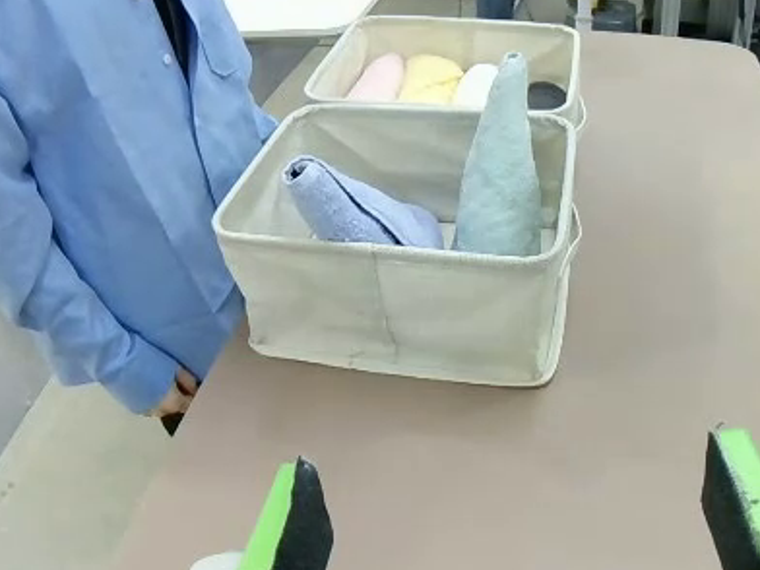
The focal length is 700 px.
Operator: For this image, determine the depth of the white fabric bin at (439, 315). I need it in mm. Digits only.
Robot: 544
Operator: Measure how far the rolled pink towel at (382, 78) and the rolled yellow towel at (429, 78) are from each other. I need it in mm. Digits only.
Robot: 57
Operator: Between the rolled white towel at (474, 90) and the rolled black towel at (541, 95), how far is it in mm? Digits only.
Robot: 82
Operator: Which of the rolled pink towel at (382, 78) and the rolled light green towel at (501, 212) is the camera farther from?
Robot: rolled pink towel
